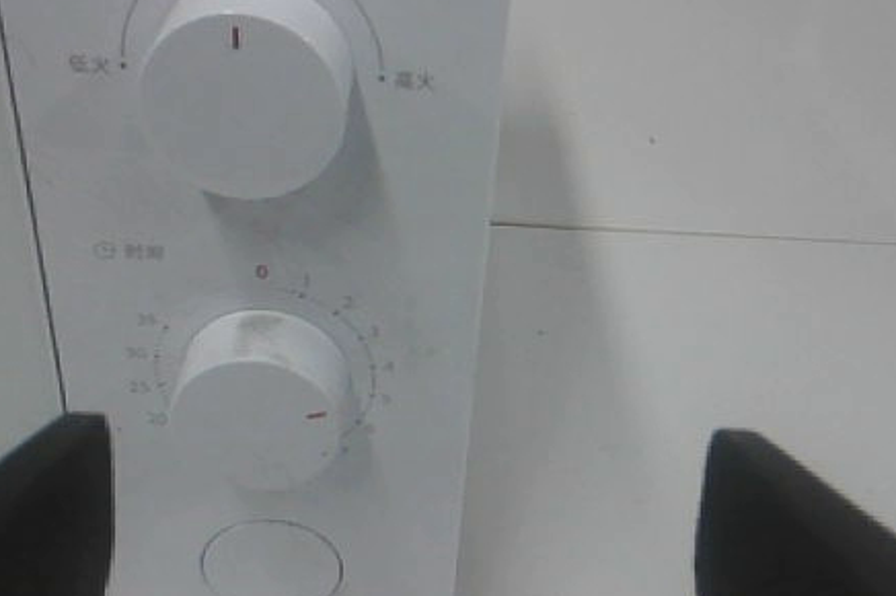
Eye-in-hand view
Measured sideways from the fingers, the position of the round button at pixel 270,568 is 3.5 cm left.
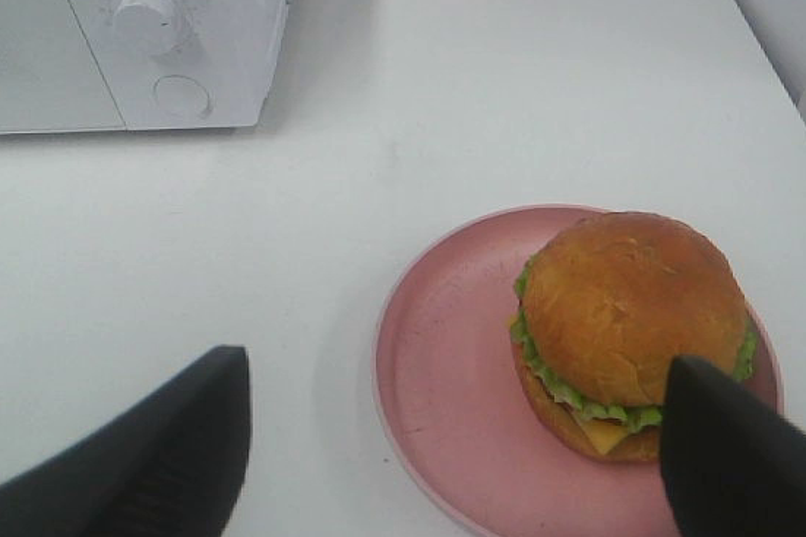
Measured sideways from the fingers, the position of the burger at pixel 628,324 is 7.3 cm right.
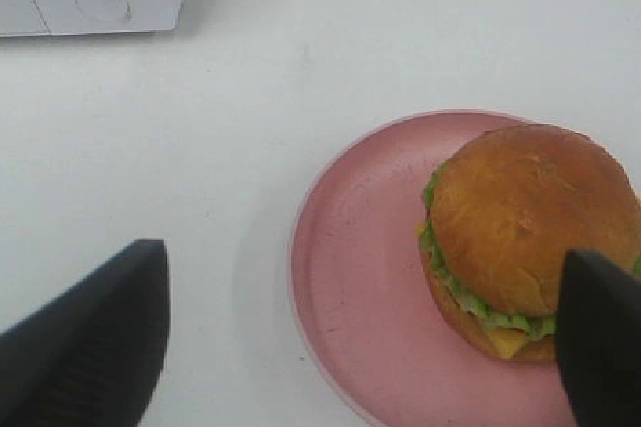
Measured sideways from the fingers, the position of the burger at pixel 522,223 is 7.2 cm right.
